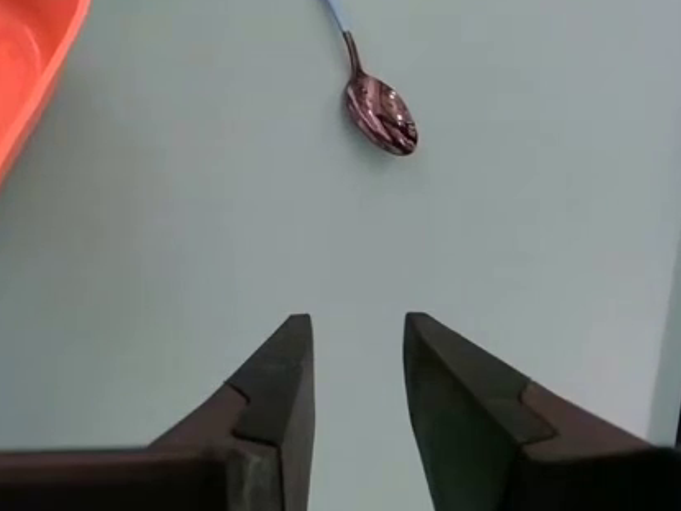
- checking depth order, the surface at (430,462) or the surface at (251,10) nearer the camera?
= surface at (430,462)
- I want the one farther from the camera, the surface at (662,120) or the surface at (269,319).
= surface at (662,120)
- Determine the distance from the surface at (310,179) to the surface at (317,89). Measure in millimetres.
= 50
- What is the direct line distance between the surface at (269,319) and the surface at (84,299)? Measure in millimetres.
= 88
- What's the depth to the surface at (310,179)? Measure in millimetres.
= 284
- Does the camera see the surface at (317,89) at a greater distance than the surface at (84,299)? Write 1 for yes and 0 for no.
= 1
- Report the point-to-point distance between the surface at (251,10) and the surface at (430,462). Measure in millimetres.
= 255
